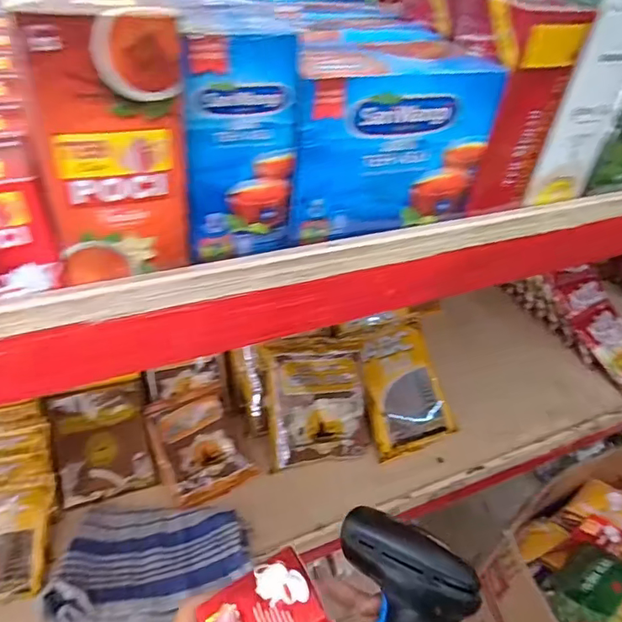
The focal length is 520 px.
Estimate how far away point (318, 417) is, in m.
0.648
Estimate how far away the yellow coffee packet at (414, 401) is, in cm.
71.7
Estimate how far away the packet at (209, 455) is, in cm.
65.4
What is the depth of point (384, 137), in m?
0.298
